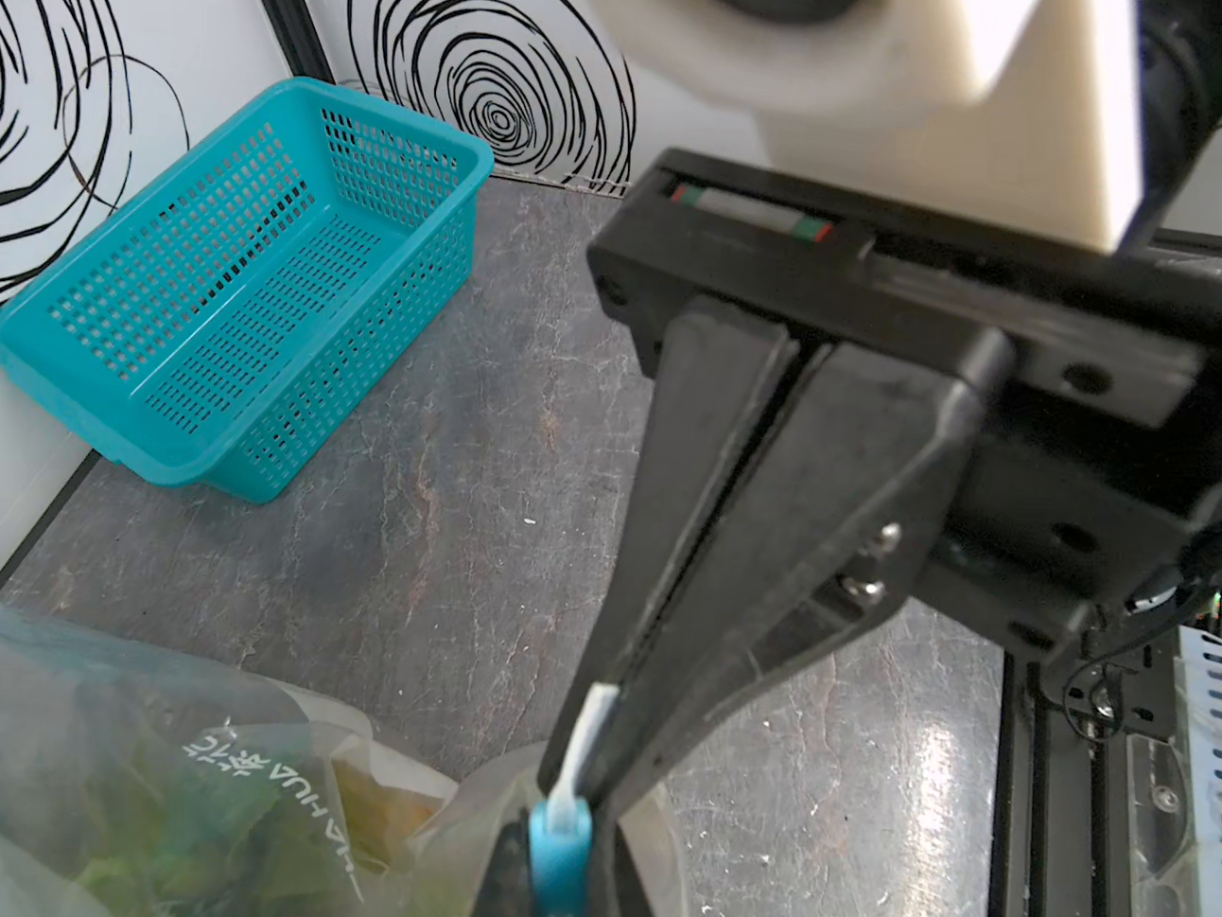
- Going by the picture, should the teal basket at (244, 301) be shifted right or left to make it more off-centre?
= left
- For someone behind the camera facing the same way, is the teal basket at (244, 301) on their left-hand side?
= yes
